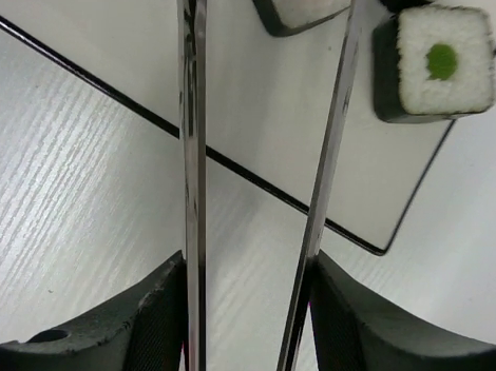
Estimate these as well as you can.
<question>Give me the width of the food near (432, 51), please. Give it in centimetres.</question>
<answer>4.6cm.</answer>
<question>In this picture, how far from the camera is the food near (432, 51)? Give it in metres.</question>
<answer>0.160m.</answer>
